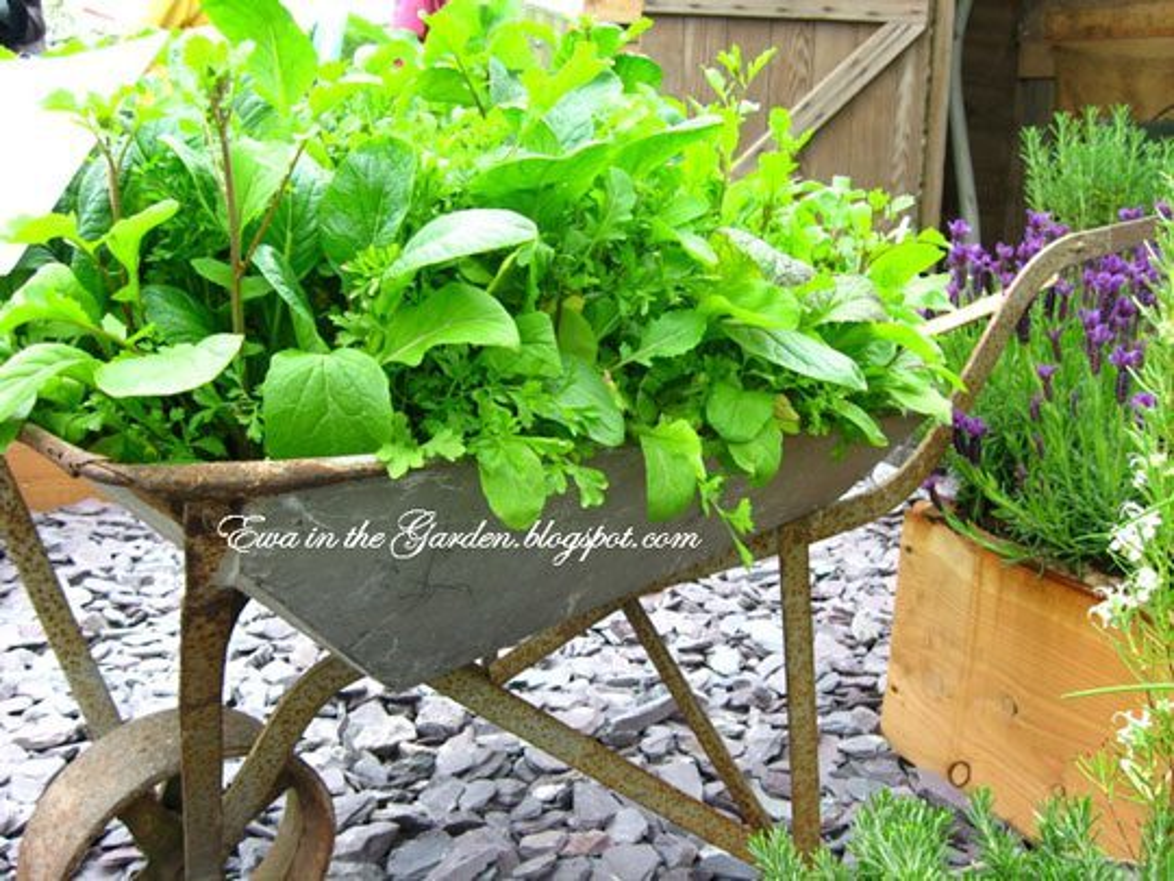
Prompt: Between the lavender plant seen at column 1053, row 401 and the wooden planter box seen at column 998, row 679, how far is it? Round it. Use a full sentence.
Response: Taking depth into account, the wooden planter box seen at column 998, row 679 and the lavender plant seen at column 1053, row 401 are 1 foot apart.

